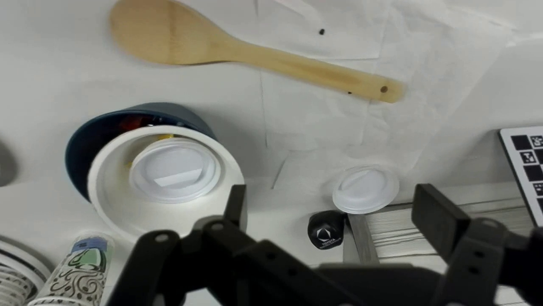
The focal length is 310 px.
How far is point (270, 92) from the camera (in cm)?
34.9
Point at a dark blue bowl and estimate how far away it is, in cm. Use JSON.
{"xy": [112, 123], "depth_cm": 31.7}
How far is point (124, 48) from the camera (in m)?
0.313
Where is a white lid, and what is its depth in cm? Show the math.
Position in the image: (366, 188)
Endpoints: (332, 193), (399, 186)
Apparent size = √((399 − 332)² + (193 − 186)²) = 67 px
True size ≈ 9.7 cm
Depth = focal length × true size / apparent size = 310 × 9.7 / 67 = 44.9 cm
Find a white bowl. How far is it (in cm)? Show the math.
Position in the image: (136, 216)
Endpoints: (100, 216), (221, 145)
Apparent size = √((221 − 100)² + (216 − 145)²) = 140 px
True size ≈ 14.8 cm
Depth = focal length × true size / apparent size = 310 × 14.8 / 140 = 32.8 cm
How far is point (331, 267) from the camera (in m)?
0.097
